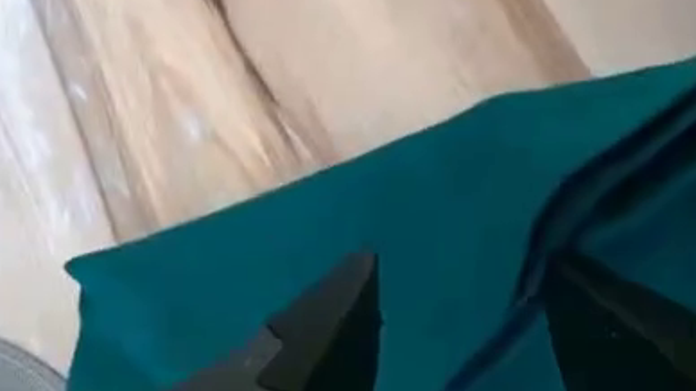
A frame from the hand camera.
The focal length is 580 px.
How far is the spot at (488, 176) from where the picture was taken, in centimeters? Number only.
14

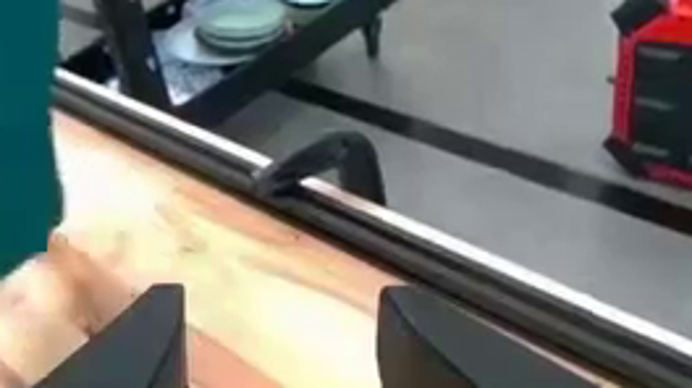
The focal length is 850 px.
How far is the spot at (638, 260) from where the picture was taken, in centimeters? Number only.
161

